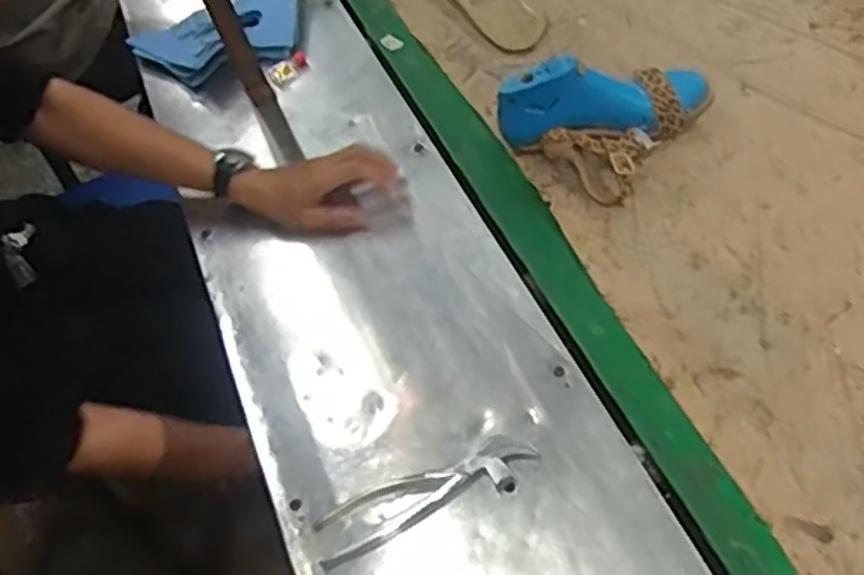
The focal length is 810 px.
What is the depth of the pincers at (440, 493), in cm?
69.3
